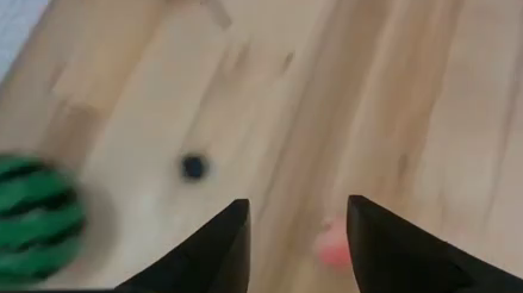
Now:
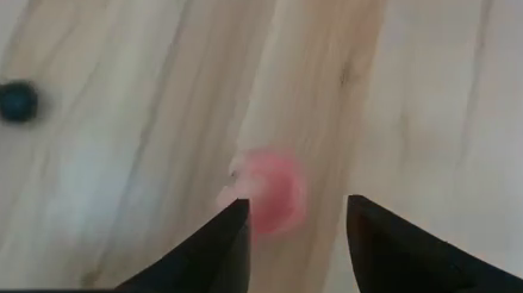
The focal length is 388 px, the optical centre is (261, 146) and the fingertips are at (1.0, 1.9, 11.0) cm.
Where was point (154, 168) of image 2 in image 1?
[272, 218]
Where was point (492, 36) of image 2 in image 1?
[511, 140]
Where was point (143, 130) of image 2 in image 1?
[266, 189]
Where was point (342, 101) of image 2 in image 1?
[399, 181]
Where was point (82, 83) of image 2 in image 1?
[231, 157]
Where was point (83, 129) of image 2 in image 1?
[230, 188]
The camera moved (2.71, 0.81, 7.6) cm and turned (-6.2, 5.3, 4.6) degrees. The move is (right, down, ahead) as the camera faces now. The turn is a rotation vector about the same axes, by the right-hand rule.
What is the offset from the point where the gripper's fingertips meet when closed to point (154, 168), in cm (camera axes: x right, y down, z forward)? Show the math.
Match in image 1: (272, 218)
Lens distortion: small
Without the rotation = (272, 218) rotated by (6.2, -5.3, -4.6) degrees = (240, 176)
Disparity in x = 240 − 154 = 86 px
Pixels from centre = 240 − 261 = -21 px
Depth = (focal length × move right − pixels from centre × move ahead) / disparity = (388 × 2.71 − (-21) × 7.6) / 86 = (1051.48 − (-159.6)) / 86 = 1211.08 / 86 = 14.1 cm
Right of the camera = (x − centre x) × depth / focal length = (154 − 261) × 14.1 / 388 = -3.9 cm
Down from the camera = (y − centre y) × depth / focal length = (168 − 146) × 14.1 / 388 = 0.8 cm
Offset = (right, down, depth) − fingertips = (-3.9, 0.8, 14.1) − (1.0, 1.9, 11.0) = (-4.9, -1.1, 3.1) cm
Between the fingers? no
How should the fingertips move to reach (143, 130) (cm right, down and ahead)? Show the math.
Match in image 1: (266, 189)
Lens distortion: small
Without the rotation = (266, 189) rotated by (6.2, -5.3, -4.6) degrees = (232, 148)
Disparity in x = 232 − 143 = 89 px
Pixels from centre = 232 − 261 = -29 px
Depth = (focal length × move right − pixels from centre × move ahead) / disparity = (388 × 2.71 − (-29) × 7.6) / 89 = (1051.48 − (-220.4)) / 89 = 1271.88 / 89 = 14.3 cm
Right of the camera = (x − centre x) × depth / focal length = (143 − 261) × 14.3 / 388 = -4.3 cm
Down from the camera = (y − centre y) × depth / focal length = (130 − 146) × 14.3 / 388 = -0.6 cm
Offset = (right, down, depth) − fingertips = (-4.3, -0.6, 14.3) − (1.0, 1.9, 11.0) = (-5.3, -2.5, 3.3) cm
Between the fingers? no
